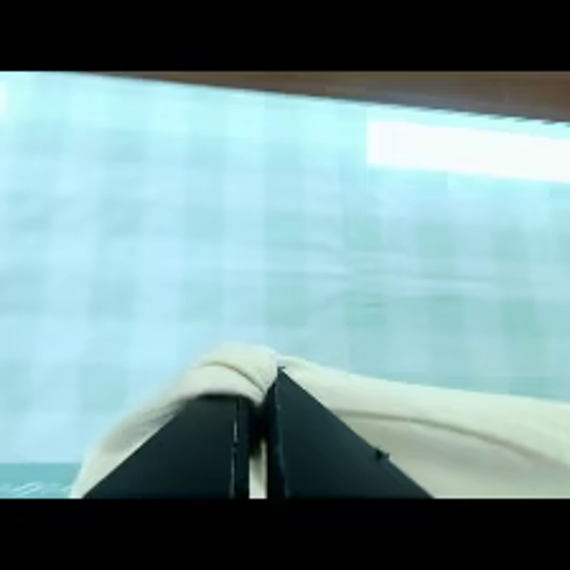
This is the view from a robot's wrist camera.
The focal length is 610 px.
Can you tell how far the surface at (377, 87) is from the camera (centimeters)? Roughly 64.3 cm from the viewpoint.
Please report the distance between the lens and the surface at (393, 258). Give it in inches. Approximately 23.0 in.
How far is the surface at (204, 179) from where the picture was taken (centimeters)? Depth: 57.5 cm.
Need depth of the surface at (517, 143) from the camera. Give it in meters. 0.655 m from the camera.
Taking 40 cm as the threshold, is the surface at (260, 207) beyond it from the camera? Yes
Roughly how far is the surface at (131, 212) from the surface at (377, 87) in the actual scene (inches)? Around 11.6 in.
